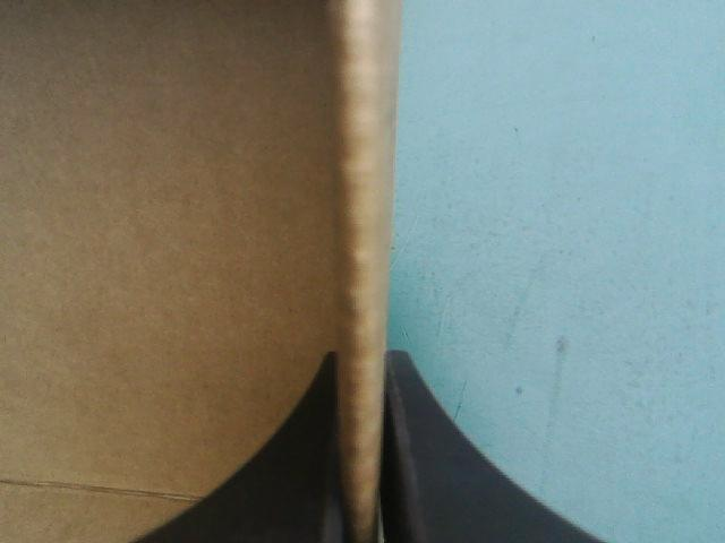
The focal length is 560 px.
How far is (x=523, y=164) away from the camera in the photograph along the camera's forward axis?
1.230ft

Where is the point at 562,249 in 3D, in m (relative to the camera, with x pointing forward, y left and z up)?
(0.358, -0.128, -0.003)

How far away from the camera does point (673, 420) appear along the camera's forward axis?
0.326m

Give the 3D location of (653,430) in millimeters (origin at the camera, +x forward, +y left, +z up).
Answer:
(325, -168, -107)

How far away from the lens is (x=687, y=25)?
15.40 inches

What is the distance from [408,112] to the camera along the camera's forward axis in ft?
1.287

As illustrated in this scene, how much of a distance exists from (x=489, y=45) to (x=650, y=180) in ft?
0.468

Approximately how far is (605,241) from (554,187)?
0.047 meters

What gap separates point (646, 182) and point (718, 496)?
0.188 metres

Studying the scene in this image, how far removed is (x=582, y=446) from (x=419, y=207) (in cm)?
17.4

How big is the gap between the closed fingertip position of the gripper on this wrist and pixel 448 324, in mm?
237

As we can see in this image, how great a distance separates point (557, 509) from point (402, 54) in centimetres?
31.0

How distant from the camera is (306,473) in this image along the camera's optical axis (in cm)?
7.4

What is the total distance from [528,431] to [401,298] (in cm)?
10.8

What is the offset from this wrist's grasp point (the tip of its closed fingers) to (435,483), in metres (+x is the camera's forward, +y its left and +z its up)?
(-0.050, -0.008, 0.001)

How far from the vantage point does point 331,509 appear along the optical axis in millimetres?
67

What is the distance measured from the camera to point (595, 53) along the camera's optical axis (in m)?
0.391

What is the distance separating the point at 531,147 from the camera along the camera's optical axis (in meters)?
0.377

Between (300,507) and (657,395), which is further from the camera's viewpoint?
(657,395)

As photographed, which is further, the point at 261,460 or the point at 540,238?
the point at 540,238

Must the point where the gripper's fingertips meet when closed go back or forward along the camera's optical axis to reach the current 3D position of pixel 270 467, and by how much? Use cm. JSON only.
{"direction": "back", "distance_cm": 4.6}

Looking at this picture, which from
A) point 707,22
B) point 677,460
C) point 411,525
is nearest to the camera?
point 411,525

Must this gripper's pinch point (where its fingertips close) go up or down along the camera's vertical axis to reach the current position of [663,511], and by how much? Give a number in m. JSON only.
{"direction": "down", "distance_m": 0.117}

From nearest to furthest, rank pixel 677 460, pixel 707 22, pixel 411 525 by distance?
pixel 411 525 → pixel 677 460 → pixel 707 22

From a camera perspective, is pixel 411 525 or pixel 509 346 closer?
pixel 411 525

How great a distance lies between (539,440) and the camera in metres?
0.330

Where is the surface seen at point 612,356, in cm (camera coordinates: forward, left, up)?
(33.8, -15.1, -6.7)
